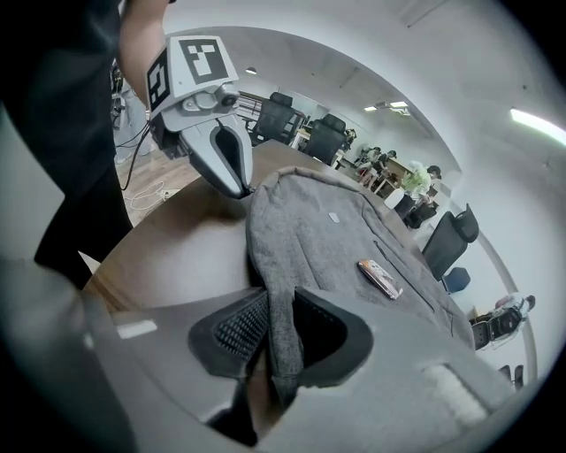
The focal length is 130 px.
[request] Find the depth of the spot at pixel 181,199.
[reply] approximately 165 mm
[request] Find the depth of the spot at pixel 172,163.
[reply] approximately 1408 mm
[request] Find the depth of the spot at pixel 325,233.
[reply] approximately 186 mm
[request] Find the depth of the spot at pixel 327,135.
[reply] approximately 1505 mm
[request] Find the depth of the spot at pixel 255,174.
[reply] approximately 282 mm
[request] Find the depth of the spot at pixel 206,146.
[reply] approximately 126 mm
